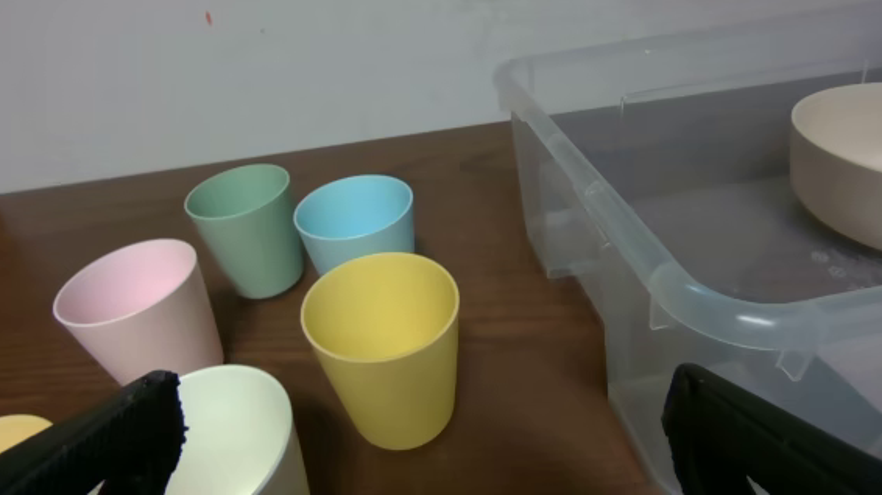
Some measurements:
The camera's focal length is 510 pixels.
Tell me how far the end effector's fingertips are from the yellow cup at pixel (381, 307). Use cm. -> Roughly 19.1 centimetres
how far left or right do the fingers have to go to be in line with the beige bowl at pixel (851, 119)
Use cm. -> 32.6 centimetres to the right
please estimate depth for the beige bowl at pixel (851, 119)
Use cm. -> Roughly 37.2 centimetres
How far must you still advance to be level with the container at pixel (670, 100), in cm? -> Roughly 30.5 centimetres
